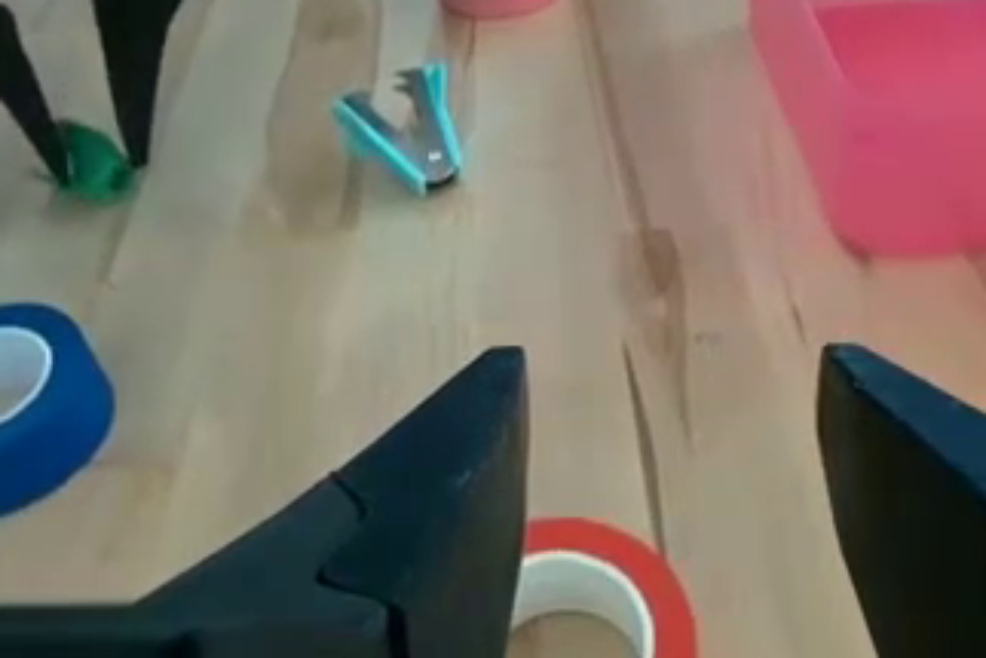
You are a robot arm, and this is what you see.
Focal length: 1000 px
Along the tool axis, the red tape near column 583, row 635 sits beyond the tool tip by 10 cm.
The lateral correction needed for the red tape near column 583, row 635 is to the left.
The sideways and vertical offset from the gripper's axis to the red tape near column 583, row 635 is 2 cm left and 12 cm down.
